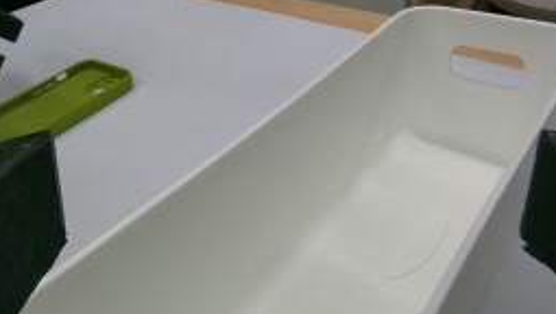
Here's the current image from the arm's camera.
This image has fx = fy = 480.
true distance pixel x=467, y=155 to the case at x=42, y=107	349 mm
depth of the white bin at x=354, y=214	282 mm
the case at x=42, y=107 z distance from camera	409 mm
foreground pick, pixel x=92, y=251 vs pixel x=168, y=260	Pixel x=92, y=251
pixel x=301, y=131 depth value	229 mm
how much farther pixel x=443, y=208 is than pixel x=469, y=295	98 mm
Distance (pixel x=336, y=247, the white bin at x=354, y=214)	27 mm
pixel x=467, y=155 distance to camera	315 mm
